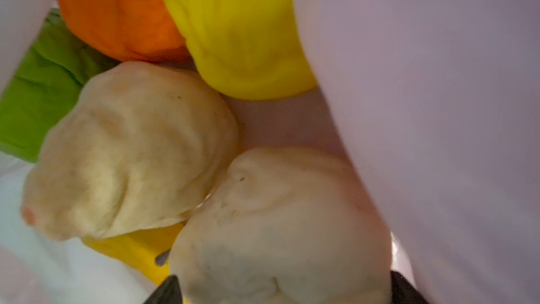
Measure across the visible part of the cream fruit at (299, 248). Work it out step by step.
Real size ≈ 7.3 cm
Opposite edges: (172, 248), (391, 248)
Size in the image = 391 - 172 = 219 px
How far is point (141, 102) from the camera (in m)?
0.098
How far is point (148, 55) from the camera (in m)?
0.112
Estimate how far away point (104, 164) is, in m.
0.093
